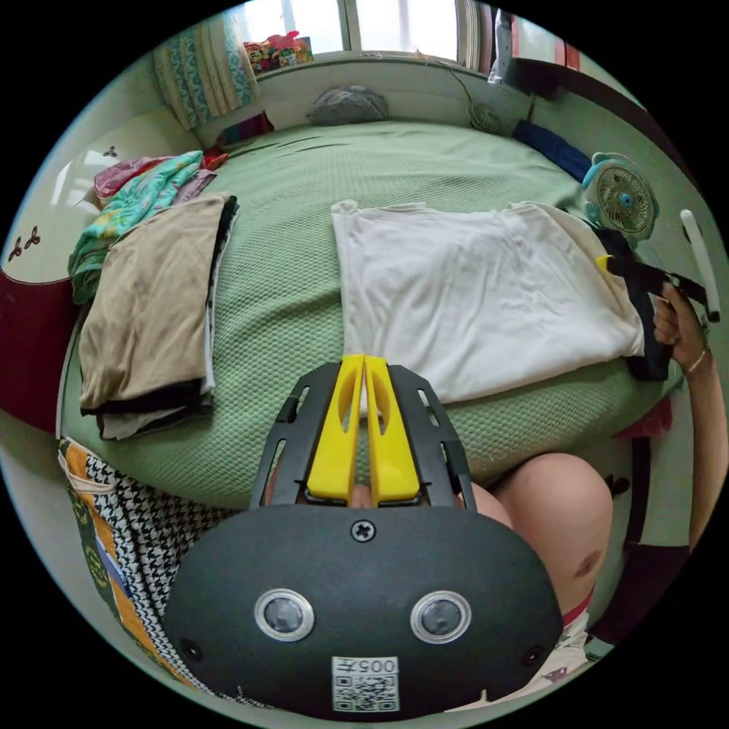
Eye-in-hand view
Query: From the camera's point of view, is the spot at (258,204) or the spot at (228,480) farther away? Answer in JSON.
Result: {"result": "spot at (258,204)"}
Query: How far from the spot at (506,327) is the spot at (413,345)? [centimeters] No need to be exact. Answer in JSON.
Result: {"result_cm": 10}
Query: Give the 3D distance separating the spot at (241,457) and the spot at (228,480). [centimeters] No need to be exact. Answer in JSON.
Result: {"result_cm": 3}
Query: Where along the depth axis is the spot at (241,457), counting from the camera? [centimeters] No need to be exact. Answer in JSON.
Result: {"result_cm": 17}
Query: How far back from the lens is the spot at (413,345)? [centimeters] No need to be exact. Answer in JSON.
Result: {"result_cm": 19}
